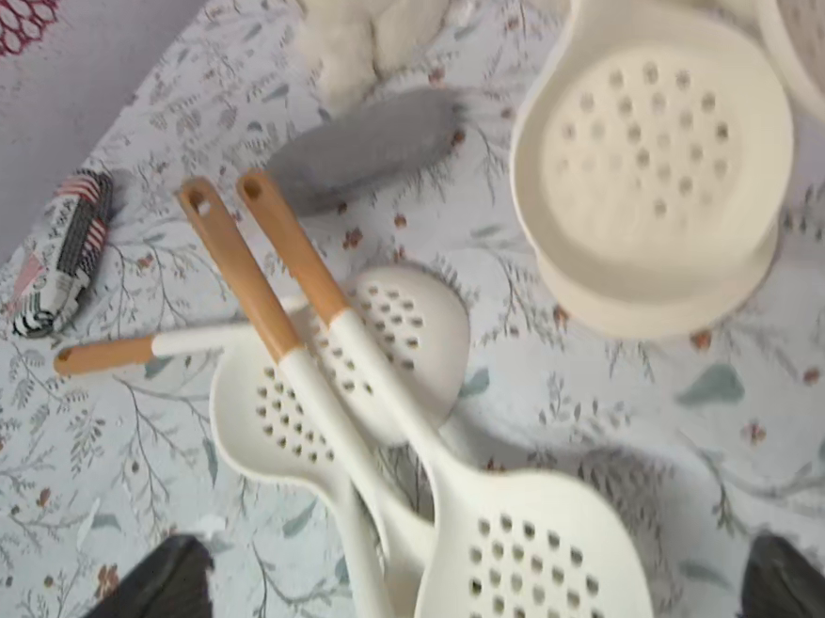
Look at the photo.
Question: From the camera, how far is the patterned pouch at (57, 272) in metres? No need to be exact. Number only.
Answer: 0.53

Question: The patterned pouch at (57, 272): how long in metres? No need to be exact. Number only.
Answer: 0.15

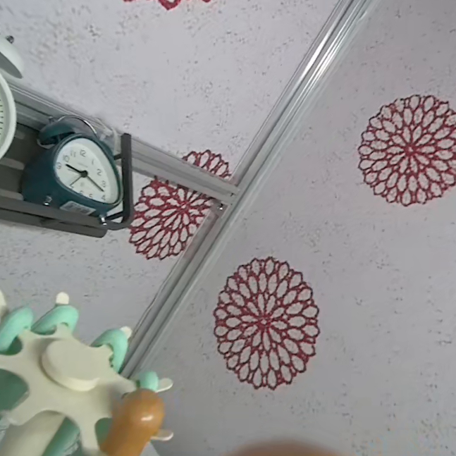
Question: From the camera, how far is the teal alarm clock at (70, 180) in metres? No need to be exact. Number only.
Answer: 0.48

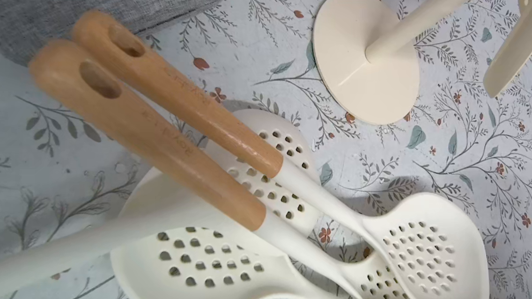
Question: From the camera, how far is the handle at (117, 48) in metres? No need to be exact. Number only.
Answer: 0.14

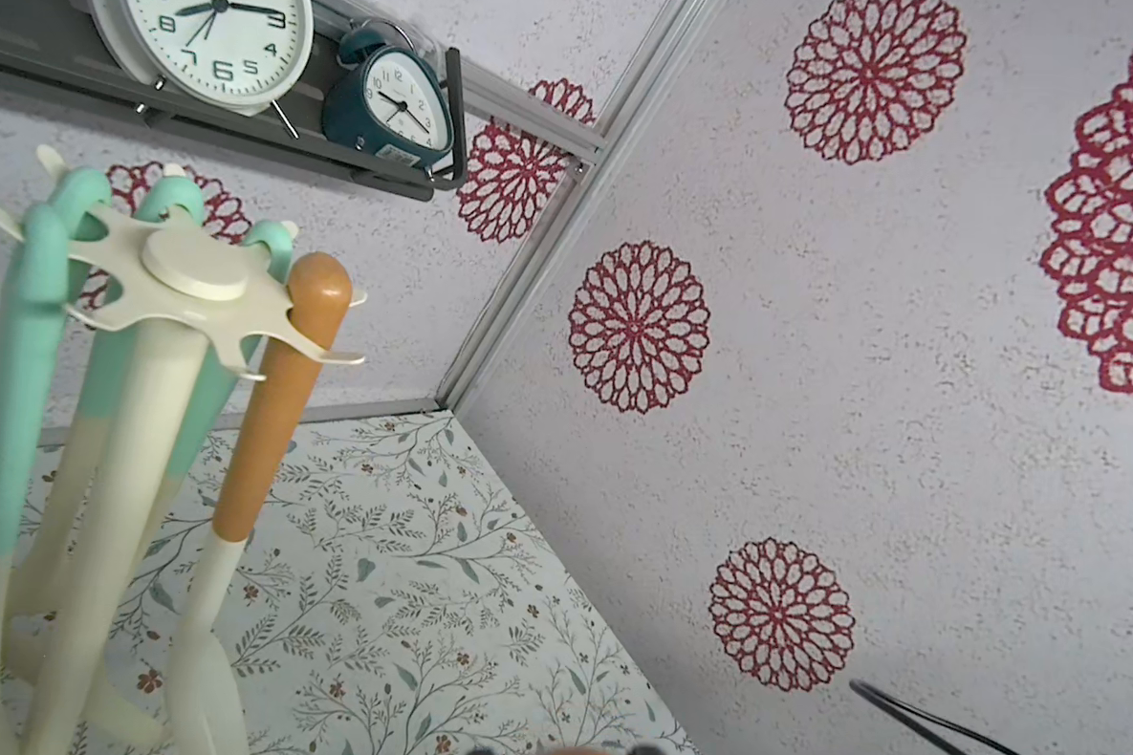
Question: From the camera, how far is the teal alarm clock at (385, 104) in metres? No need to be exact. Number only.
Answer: 0.48

